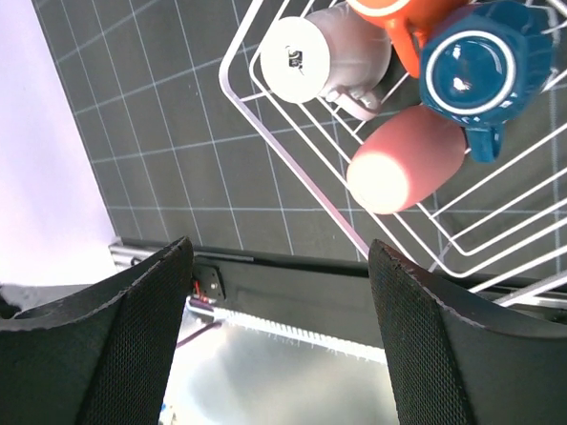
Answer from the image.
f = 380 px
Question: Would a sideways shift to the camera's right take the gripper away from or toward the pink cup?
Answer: toward

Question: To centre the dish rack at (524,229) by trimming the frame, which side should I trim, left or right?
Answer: left

